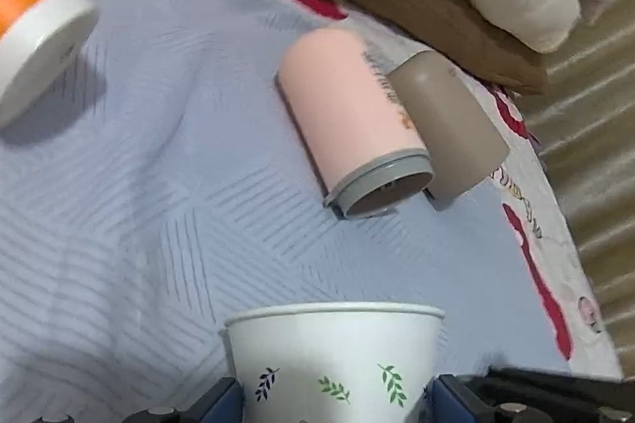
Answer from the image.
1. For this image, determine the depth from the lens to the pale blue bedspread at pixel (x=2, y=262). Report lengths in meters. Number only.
0.139
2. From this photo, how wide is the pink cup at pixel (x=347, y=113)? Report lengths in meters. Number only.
0.062
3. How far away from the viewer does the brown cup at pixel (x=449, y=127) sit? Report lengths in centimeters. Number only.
34.2
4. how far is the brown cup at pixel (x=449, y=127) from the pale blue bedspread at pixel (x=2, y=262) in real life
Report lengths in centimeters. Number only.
30.3
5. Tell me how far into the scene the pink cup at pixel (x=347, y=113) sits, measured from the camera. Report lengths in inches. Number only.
10.2
